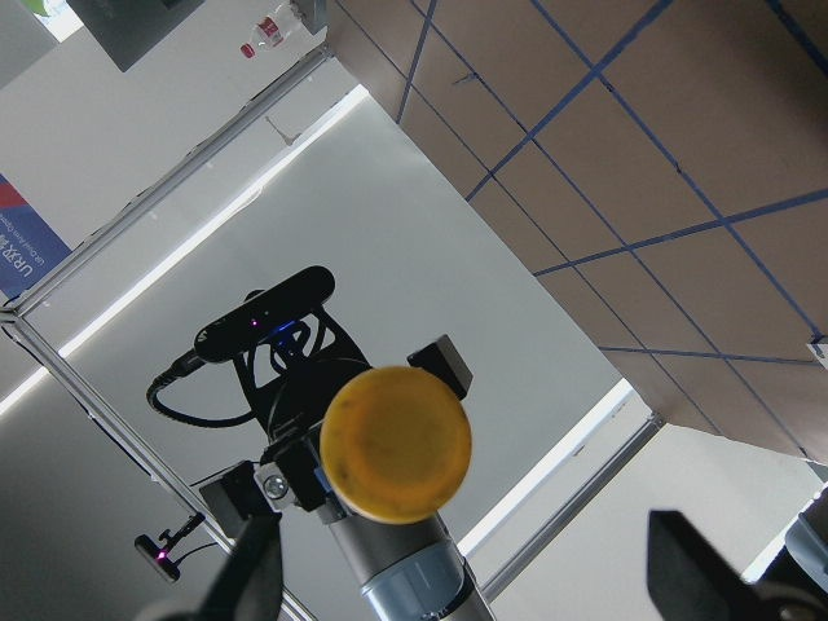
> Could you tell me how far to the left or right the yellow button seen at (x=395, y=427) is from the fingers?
Left: 1.7 cm
